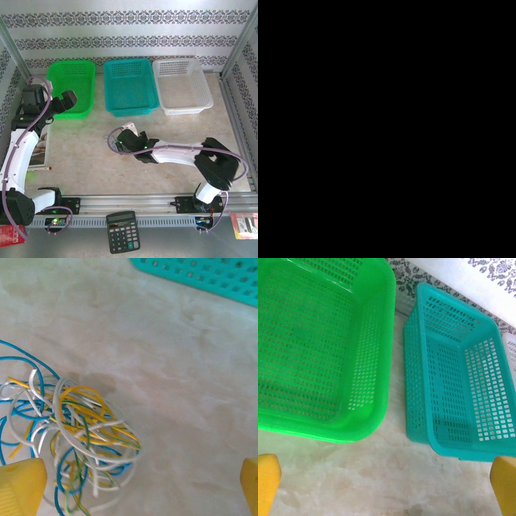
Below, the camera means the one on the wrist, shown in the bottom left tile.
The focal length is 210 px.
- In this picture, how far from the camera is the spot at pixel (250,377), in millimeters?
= 174
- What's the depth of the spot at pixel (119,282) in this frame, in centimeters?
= 20.2
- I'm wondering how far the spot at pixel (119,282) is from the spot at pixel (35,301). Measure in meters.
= 0.078
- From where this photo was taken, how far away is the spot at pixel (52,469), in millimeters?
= 149
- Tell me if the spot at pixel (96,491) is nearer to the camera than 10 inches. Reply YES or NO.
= YES
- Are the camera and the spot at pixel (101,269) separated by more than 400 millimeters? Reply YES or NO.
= NO
